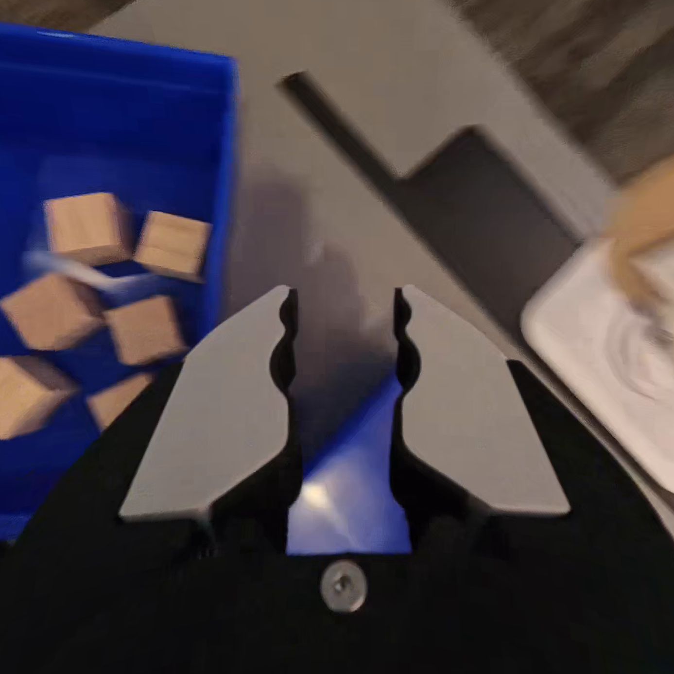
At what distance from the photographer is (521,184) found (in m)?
0.351

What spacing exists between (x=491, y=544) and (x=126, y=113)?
33.6cm

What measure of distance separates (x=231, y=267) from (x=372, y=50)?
0.240 metres

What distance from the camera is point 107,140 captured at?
308mm

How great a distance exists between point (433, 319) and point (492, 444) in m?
0.043

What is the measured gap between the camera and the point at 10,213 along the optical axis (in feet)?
1.004

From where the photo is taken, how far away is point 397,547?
1.050ft

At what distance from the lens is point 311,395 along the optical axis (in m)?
0.322

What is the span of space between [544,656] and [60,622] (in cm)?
5.9

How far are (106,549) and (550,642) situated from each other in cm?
6.1

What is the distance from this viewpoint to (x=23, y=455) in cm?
29.7

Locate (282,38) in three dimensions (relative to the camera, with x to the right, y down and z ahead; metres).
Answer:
(-0.047, -0.269, 0.336)

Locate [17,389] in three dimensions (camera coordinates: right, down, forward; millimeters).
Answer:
(-204, 32, 262)

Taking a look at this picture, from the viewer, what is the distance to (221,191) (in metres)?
0.231

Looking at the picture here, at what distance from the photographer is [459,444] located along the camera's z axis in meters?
0.074

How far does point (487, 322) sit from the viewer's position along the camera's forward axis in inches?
13.43

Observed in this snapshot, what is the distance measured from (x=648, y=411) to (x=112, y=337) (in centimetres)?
45.9

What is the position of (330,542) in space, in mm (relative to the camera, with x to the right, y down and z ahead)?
(-3, 158, 315)
